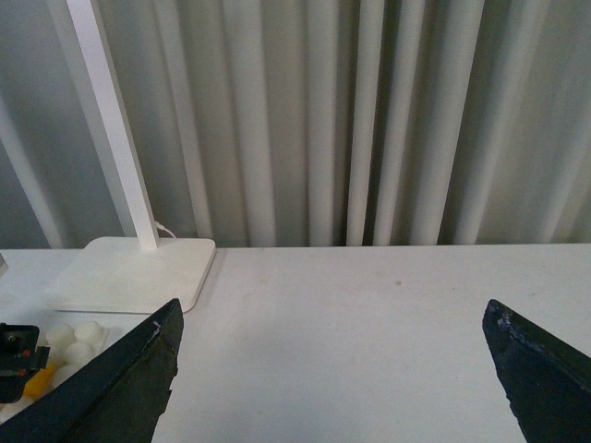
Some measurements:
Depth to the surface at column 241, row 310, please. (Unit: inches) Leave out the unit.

19.0

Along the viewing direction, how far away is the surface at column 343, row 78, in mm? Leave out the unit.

526

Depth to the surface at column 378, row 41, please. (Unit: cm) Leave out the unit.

47.0

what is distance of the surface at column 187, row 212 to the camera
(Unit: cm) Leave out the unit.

65.1

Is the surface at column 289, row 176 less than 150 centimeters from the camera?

yes

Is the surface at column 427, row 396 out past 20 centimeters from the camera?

yes

